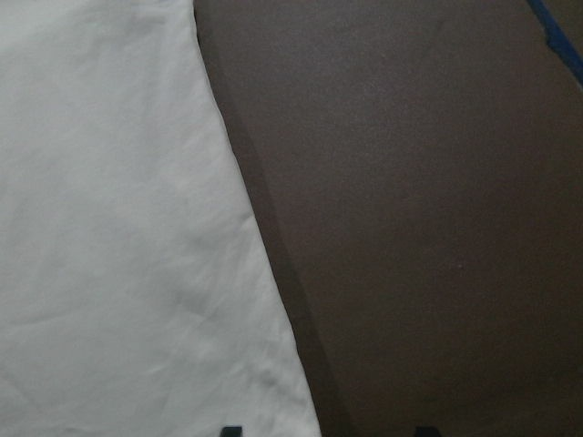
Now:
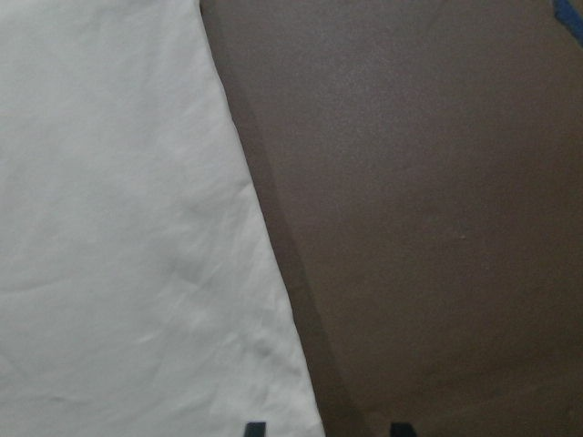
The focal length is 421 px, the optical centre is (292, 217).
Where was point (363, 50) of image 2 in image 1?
[358, 79]
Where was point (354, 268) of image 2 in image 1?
[355, 298]
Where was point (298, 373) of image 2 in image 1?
[303, 403]
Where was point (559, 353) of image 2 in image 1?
[553, 380]
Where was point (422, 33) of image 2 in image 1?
[416, 61]
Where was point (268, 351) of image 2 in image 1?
[273, 382]
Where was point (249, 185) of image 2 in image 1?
[251, 217]
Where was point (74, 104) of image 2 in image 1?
[76, 135]
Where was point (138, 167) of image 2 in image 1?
[142, 199]
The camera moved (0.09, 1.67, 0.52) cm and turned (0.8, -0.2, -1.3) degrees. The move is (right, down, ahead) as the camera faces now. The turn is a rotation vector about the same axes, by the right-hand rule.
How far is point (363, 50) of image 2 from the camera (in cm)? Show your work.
Match in image 1: (358, 79)
Lens distortion: small
Without the rotation = (358, 79) rotated by (-0.8, 0.2, 1.3) degrees = (362, 87)
Shift in y = 87 - 50 = 37 px
Pixels from centre = 87 - 217 = -130 px
Depth = (focal length * move down - pixels from centre * move ahead) / shift = (421 * 1.67 - (-130) * 0.52) / 37 = (703.07 - (-67.6)) / 37 = 770.67 / 37 = 20.8 cm
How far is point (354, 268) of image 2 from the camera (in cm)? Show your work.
Match in image 1: (355, 298)
Lens distortion: small
Without the rotation = (355, 298) rotated by (-0.8, 0.2, 1.3) degrees = (355, 306)
Shift in y = 306 - 268 = 38 px
Pixels from centre = 306 - 217 = 89 px
Depth = (focal length * move down - pixels from centre * move ahead) / shift = (421 * 1.67 - 89 * 0.52) / 38 = (703.07 - 46.28) / 38 = 656.79 / 38 = 17.3 cm
